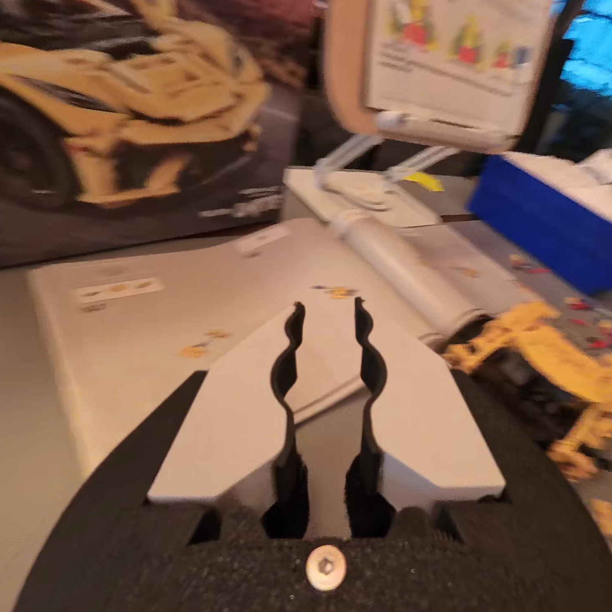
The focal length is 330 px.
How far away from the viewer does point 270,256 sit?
0.33m

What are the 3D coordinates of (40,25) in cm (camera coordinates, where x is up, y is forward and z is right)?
(14.5, 20.4, -13.8)

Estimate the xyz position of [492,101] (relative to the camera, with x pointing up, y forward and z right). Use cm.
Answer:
(24.8, 41.8, 23.1)

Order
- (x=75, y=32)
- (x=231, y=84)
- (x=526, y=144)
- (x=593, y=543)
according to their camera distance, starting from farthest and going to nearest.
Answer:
(x=526, y=144), (x=231, y=84), (x=75, y=32), (x=593, y=543)

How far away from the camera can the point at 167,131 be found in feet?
0.89

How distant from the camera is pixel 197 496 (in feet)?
0.20

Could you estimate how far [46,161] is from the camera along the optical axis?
236 millimetres

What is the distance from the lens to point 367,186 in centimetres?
54.3

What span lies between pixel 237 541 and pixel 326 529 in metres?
0.15

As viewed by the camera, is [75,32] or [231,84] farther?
[231,84]

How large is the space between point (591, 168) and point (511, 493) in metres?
0.79

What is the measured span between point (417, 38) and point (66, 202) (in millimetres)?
338

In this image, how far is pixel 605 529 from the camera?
207 mm

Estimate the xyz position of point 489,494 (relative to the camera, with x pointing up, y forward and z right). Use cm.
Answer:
(-3.6, 5.8, 3.5)

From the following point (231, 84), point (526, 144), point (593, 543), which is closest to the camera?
point (593, 543)

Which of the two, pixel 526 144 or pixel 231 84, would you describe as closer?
pixel 231 84

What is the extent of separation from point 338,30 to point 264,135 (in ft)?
0.33

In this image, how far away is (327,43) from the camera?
0.973 feet

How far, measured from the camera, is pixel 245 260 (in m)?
0.32

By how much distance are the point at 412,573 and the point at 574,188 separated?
2.268 ft

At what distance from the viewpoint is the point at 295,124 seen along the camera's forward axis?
344mm

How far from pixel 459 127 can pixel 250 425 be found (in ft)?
1.38
